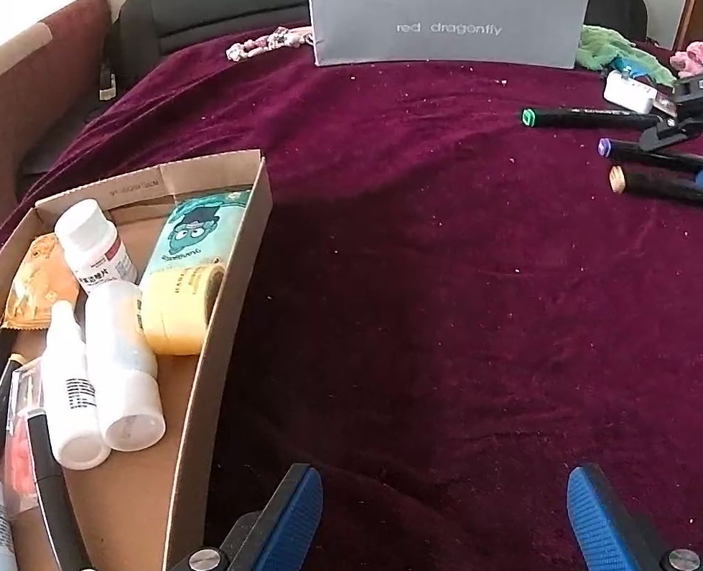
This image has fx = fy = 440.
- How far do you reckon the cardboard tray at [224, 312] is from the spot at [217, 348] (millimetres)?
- around 16mm
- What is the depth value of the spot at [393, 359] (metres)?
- around 0.187m
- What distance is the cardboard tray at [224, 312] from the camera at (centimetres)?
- around 18.3cm
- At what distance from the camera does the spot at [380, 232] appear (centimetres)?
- around 24.4cm
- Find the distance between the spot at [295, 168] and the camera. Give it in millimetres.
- around 298mm
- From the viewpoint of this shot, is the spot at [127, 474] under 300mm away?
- yes
